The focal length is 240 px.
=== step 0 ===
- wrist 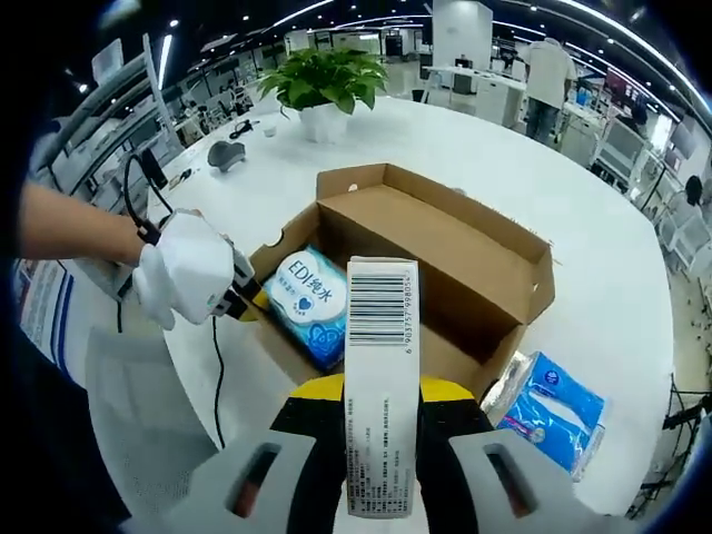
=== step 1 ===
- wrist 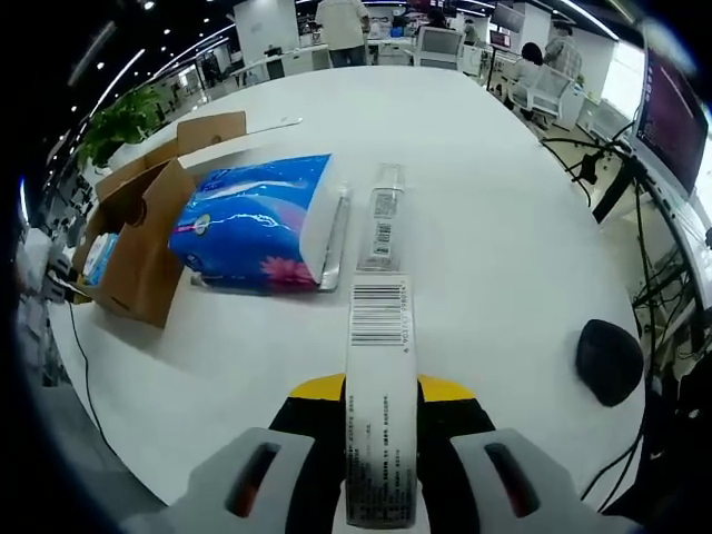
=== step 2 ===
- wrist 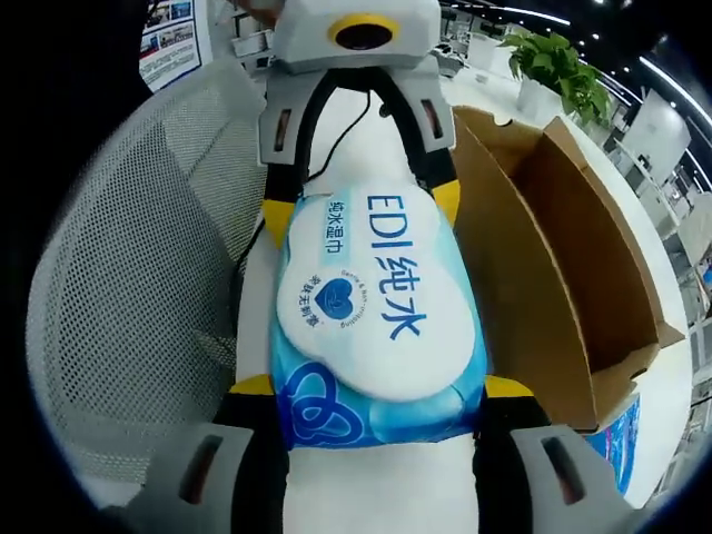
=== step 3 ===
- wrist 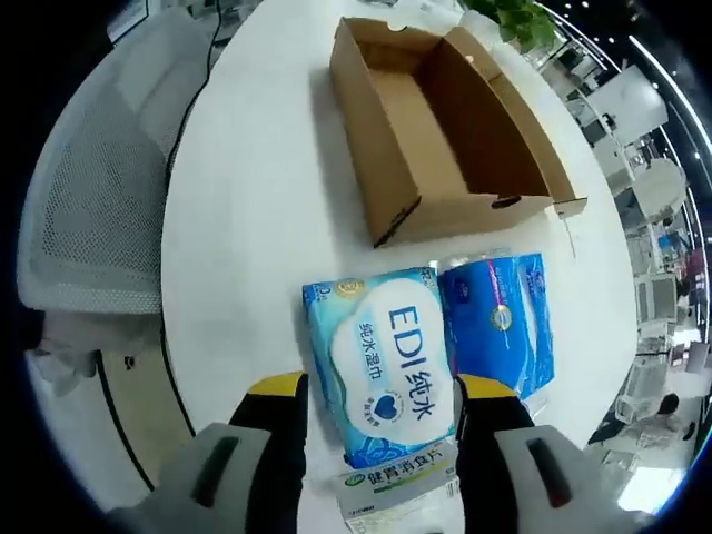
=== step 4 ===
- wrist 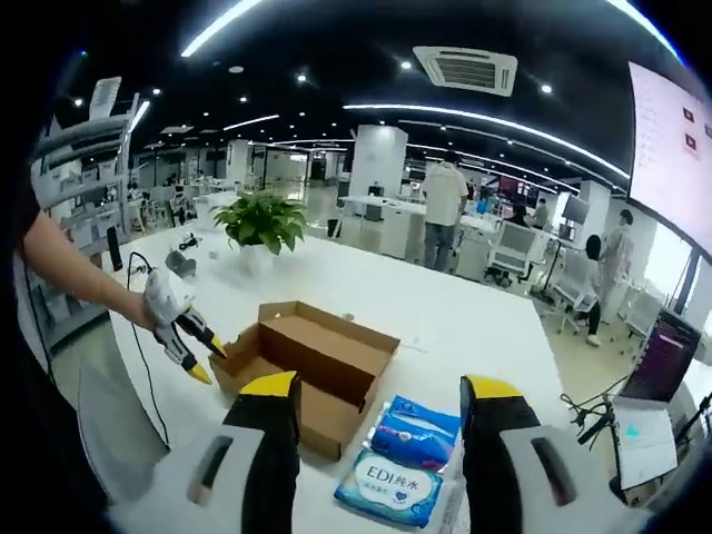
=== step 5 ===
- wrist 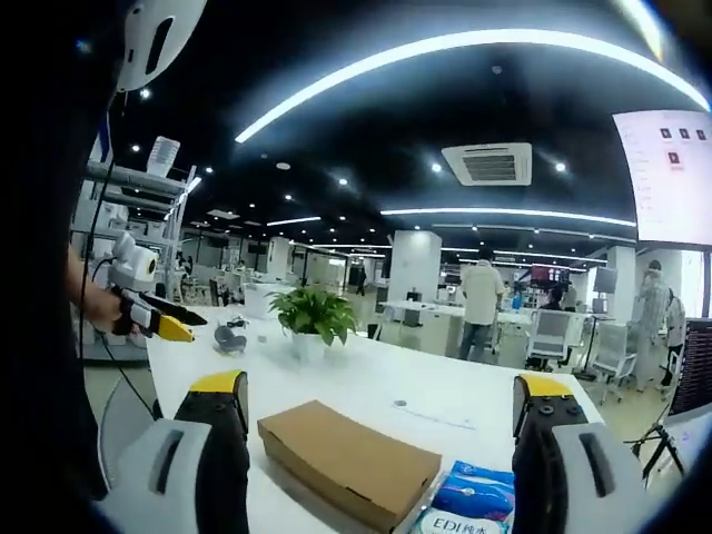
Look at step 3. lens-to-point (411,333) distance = 13.7 centimetres.
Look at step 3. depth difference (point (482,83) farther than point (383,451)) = 6.5 centimetres.
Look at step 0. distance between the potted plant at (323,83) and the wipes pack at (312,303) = 55.8 centimetres.
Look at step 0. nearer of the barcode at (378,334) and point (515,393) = The barcode at (378,334).
